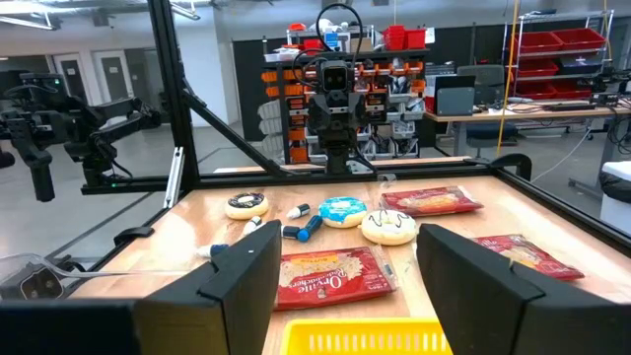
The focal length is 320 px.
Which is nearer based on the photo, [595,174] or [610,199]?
[610,199]

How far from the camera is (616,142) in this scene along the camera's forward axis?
96.11 inches

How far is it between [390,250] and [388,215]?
66 mm

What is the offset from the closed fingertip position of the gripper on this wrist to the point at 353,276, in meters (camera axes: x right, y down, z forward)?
(0.034, 0.100, 0.282)

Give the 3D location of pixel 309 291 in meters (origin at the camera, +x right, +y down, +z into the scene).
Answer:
(-0.010, 0.129, 0.368)

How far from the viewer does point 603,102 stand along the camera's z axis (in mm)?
2270

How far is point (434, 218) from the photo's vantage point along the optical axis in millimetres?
555

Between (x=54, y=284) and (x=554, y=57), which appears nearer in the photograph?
(x=54, y=284)

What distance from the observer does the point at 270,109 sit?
9.480 ft

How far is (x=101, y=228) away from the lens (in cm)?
259.2

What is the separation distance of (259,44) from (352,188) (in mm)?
3446

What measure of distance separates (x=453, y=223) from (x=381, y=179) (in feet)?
0.798

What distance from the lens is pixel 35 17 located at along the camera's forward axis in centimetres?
377.0

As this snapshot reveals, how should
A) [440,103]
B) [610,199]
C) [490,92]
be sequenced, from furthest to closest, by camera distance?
[490,92], [440,103], [610,199]

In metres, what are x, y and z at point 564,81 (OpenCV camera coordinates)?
(2.921, -1.164, 3.728)

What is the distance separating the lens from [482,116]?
2160mm

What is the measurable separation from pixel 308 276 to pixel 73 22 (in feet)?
16.323

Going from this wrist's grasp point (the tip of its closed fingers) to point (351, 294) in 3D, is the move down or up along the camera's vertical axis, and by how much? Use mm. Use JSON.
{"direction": "down", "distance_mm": 111}

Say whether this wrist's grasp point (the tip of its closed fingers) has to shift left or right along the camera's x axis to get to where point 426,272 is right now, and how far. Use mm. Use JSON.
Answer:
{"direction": "right", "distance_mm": 23}

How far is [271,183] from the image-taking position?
2.527 feet

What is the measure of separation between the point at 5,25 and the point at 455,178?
5335 mm

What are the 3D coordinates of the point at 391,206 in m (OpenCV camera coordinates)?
(0.140, 0.051, 0.600)

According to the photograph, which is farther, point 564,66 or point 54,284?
point 564,66

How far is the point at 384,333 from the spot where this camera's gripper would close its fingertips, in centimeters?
18.6

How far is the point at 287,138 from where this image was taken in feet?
9.507

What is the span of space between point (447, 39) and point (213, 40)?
2835 millimetres

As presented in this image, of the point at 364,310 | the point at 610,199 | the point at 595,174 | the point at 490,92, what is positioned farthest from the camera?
the point at 595,174
